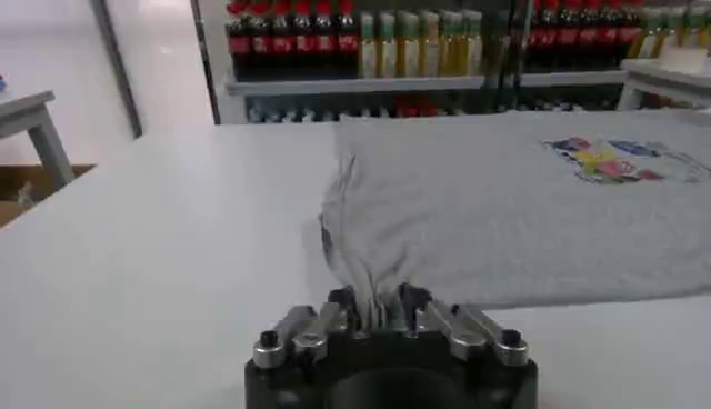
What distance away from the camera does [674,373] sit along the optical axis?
17.8 cm

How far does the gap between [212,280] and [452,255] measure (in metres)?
0.169

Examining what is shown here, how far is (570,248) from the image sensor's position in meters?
0.273

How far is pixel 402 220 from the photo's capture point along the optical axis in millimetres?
312

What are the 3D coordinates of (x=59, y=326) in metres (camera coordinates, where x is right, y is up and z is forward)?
(-0.174, -0.068, 0.212)

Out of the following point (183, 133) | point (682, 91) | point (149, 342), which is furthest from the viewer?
point (682, 91)

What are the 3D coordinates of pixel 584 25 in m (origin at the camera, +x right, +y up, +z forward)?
(0.781, 0.629, 1.243)

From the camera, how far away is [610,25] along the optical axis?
124.4cm

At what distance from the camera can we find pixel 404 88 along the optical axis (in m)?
1.266

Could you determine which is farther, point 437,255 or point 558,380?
point 437,255

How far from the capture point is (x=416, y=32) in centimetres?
122.5

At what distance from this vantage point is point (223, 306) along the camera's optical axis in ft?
0.739

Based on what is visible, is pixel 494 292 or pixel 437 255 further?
pixel 437 255

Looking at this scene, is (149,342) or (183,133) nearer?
(149,342)

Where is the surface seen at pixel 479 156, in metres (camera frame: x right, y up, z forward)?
(0.147, 0.063, 0.439)

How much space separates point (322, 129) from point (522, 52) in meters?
0.891

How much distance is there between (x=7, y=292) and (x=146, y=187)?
16.1 cm

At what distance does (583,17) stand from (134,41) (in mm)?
1894

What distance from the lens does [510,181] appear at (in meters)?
0.376

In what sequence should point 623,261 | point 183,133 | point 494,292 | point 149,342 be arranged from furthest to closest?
point 183,133, point 623,261, point 494,292, point 149,342

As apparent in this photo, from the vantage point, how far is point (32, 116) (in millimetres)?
849

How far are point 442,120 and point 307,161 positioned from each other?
0.248 metres

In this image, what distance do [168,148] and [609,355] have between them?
19.85 inches
